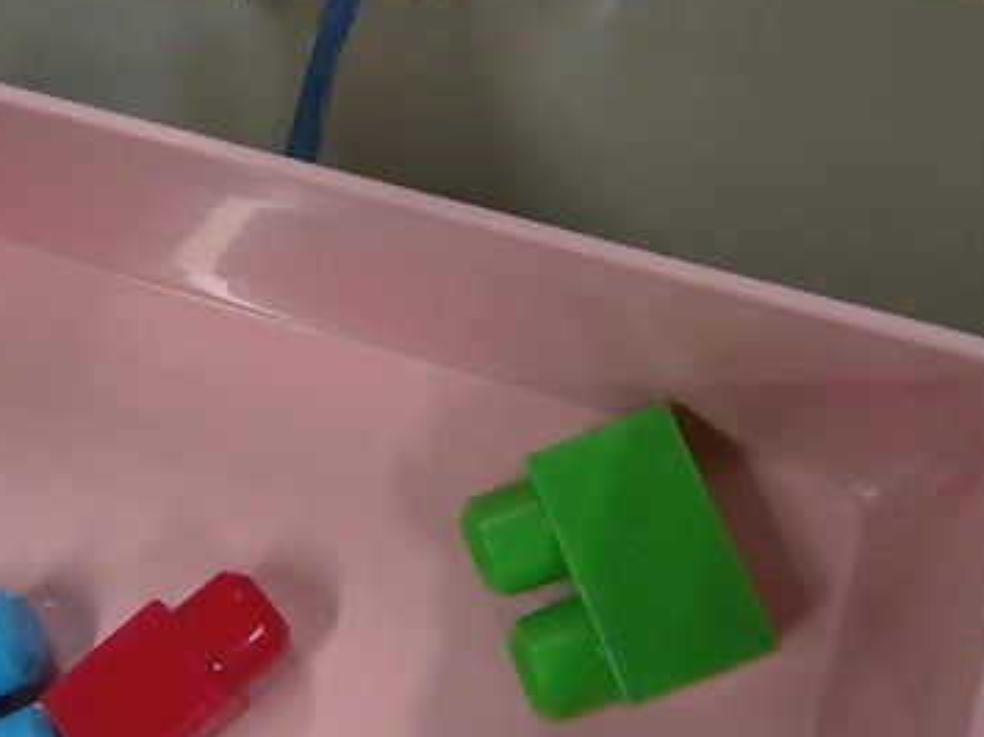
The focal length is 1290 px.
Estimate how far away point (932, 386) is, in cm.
25.5
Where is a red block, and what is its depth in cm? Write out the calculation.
Location: (162, 685)
Endpoints: (123, 624), (217, 734)
Size in pixels = sqrt((217 - 123)**2 + (734 - 624)**2) = 145 px
Actual size ~ 3.5 cm
Distance from the camera = focal length * actual size / size in pixels = 1290 * 3.5 / 145 = 31.1 cm
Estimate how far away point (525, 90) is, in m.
0.38
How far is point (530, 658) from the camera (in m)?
0.30
